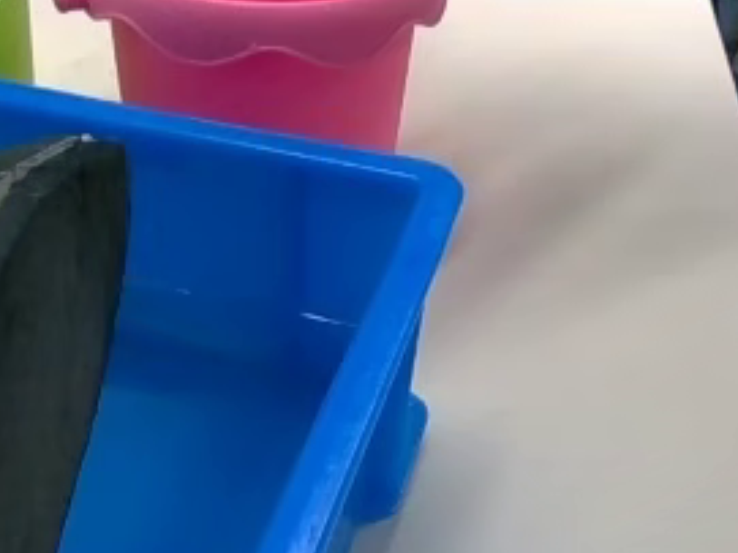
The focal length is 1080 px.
Let me check the distance from the surface at <347, 246> to the surface at <665, 213>.
~17.3 cm
Give me the range from the camera to the surface at <559, 121>.
~44.3 cm
Camera-to-surface at <532, 159> range?
~41.8 cm
which is deeper the surface at <529, 333> or the surface at <733, 538>
the surface at <529, 333>
Along the viewing direction, how far away is the surface at <347, 246>?
~26.6 cm
